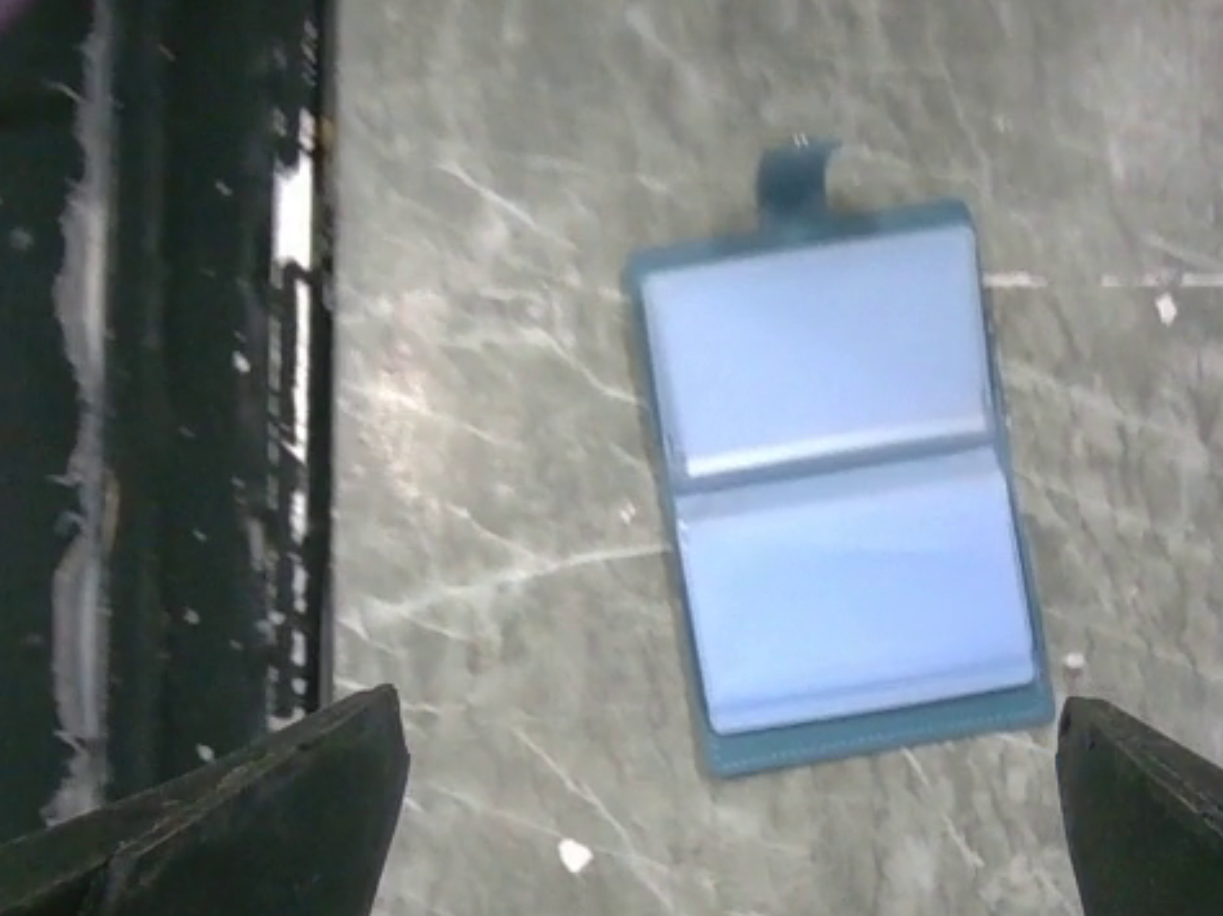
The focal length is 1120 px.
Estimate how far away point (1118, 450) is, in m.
0.341
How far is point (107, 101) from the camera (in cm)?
33.9
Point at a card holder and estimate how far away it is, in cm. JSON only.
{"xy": [824, 396], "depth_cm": 32.7}
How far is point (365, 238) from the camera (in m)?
0.343
